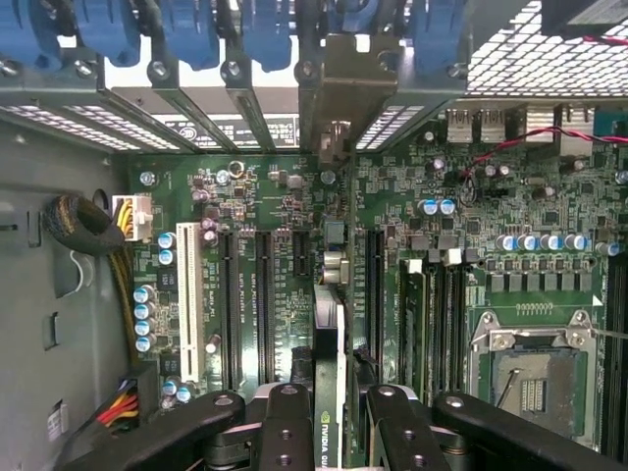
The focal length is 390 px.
The range offset of point (435, 362) beyond point (95, 445) is 5.7 centimeters.
The camera sees point (246, 173) at a depth of 21.5 centimeters.
The camera sees point (260, 350) at a depth of 22.0 centimeters.
Seen from the camera, point (511, 242) lies at a depth of 21.4 centimeters.
Point (435, 362) and point (95, 445) are 17.6 centimeters apart.
The scene depth at point (562, 242) is 22.2 centimeters.
The distance separating point (511, 242) and point (260, 350) is roughly 15.4 centimeters.
